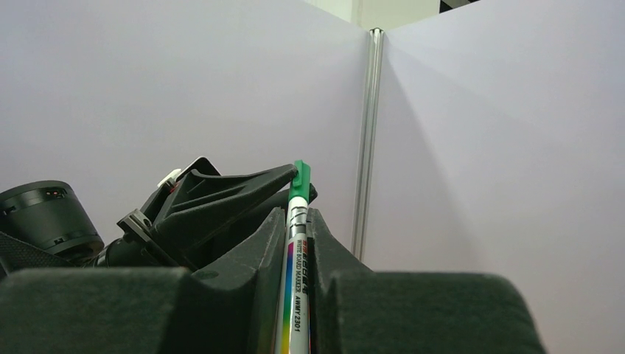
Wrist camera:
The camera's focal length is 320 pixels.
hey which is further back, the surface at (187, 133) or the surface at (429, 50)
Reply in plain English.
The surface at (429, 50) is more distant.

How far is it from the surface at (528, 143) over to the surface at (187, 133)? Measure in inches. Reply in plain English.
About 26.9 inches apart.

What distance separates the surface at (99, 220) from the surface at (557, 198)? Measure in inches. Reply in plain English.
Around 33.1 inches, point to point.

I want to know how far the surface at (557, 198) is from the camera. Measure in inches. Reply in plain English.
22.9 inches, roughly.

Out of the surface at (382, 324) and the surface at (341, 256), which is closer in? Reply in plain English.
The surface at (382, 324) sits closer.

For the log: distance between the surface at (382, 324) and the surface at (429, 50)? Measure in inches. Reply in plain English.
Around 34.7 inches.

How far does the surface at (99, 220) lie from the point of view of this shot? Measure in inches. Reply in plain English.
22.4 inches.

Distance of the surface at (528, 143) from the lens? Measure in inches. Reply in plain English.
24.4 inches from the camera.

